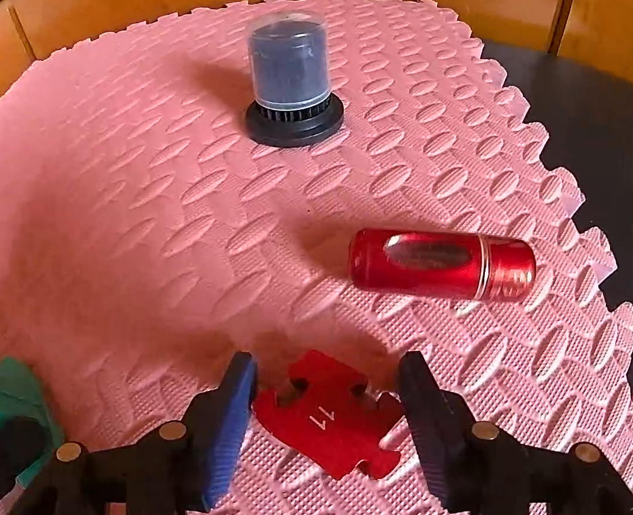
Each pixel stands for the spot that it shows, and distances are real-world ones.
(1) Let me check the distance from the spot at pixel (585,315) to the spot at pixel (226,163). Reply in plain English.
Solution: The spot at pixel (585,315) and the spot at pixel (226,163) are 196 mm apart.
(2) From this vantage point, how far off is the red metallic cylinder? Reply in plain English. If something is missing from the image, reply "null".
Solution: From the lens, the red metallic cylinder is about 120 mm away.
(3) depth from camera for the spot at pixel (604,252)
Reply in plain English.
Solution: From the lens, the spot at pixel (604,252) is about 147 mm away.
